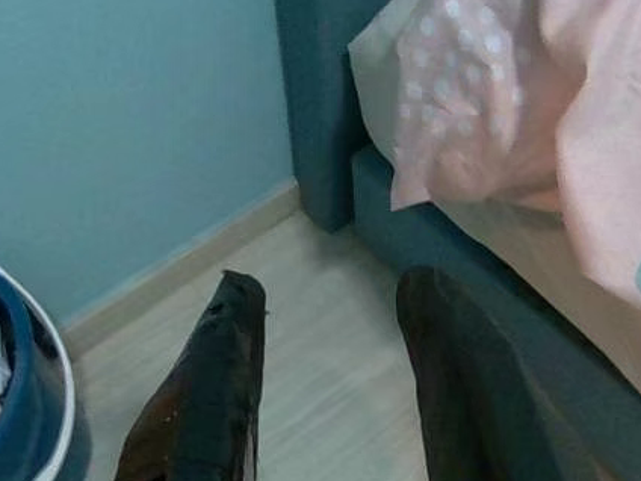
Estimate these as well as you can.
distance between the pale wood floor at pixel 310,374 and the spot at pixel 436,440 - 83.2 cm.
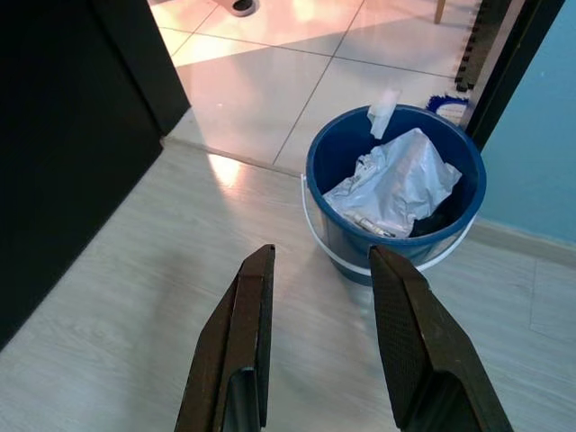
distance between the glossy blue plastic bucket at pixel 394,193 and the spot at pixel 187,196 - 54.2 cm.
